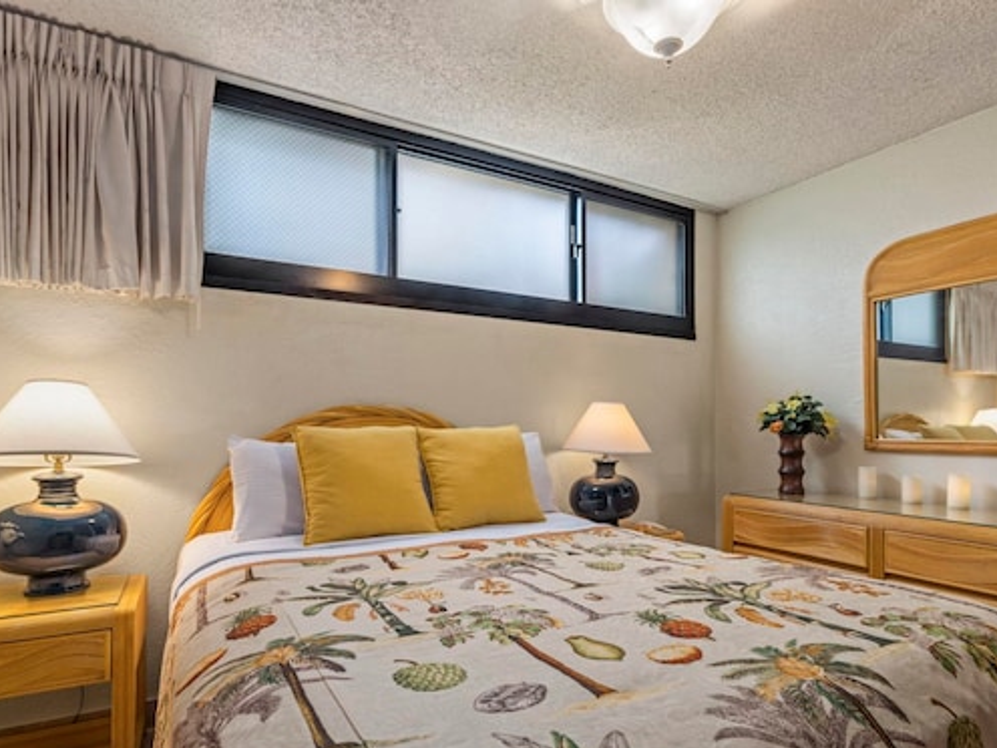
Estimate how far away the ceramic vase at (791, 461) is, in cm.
318.6
